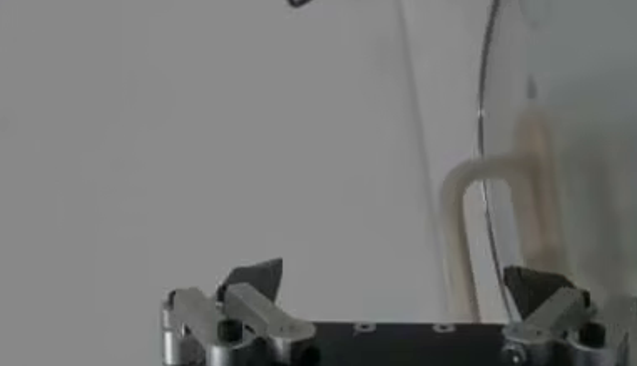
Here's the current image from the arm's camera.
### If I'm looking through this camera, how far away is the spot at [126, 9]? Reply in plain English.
The picture puts the spot at [126, 9] at a depth of 0.528 meters.

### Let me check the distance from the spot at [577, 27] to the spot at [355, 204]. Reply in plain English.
Between the spot at [577, 27] and the spot at [355, 204], the distance is 0.348 meters.

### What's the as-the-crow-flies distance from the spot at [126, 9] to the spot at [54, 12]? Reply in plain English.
The distance of the spot at [126, 9] from the spot at [54, 12] is about 0.064 meters.

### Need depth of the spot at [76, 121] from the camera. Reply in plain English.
The spot at [76, 121] has a depth from the camera of 0.530 meters.

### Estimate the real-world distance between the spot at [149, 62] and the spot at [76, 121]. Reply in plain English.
The spot at [149, 62] and the spot at [76, 121] sit about 0.086 meters from each other.

